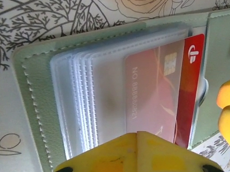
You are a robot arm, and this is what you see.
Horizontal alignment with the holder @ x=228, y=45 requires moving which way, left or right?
right

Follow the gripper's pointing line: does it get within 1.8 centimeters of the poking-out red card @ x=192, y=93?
nope

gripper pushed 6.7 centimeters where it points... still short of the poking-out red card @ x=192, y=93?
nope

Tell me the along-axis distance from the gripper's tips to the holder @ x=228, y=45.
0.071 meters

